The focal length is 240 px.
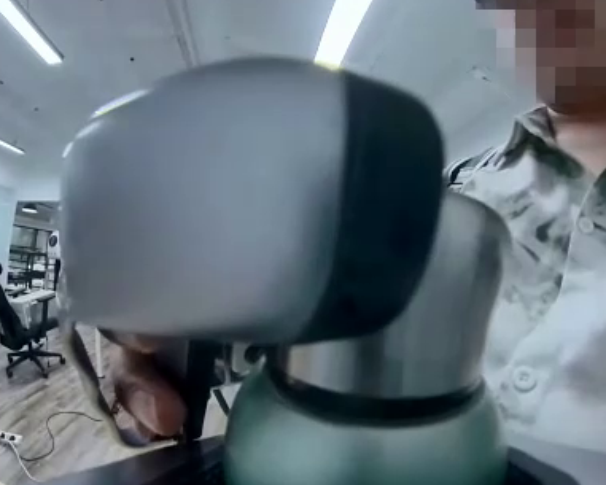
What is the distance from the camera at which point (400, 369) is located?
6.3cm

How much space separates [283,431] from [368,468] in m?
0.031

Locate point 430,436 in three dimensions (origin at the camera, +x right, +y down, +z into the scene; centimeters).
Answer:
(3.9, 6.1, 5.2)

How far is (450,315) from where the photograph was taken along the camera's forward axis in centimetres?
6.5

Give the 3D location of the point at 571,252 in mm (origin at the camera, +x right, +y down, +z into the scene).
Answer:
(185, -9, 108)

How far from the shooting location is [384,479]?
0.047m

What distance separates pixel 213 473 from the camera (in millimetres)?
69

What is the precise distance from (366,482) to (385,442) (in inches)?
0.60

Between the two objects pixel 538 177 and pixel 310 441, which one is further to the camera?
pixel 538 177

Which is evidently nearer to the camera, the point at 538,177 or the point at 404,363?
the point at 404,363

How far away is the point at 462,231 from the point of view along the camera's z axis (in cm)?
6.9

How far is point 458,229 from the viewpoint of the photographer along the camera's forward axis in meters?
0.069

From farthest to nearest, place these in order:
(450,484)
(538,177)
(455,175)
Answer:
(455,175), (538,177), (450,484)

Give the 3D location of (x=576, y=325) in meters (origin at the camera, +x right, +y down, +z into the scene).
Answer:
(0.154, 0.035, 0.076)

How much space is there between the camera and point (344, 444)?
2.18 inches

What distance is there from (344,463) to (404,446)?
0.81 inches

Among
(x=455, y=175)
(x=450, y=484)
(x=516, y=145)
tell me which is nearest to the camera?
(x=450, y=484)

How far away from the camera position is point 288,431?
6.4 centimetres

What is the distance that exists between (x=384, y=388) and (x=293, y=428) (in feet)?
0.110

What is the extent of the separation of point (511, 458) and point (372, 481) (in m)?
0.063

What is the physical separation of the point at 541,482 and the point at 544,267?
155 mm

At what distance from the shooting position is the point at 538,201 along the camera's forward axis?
152mm
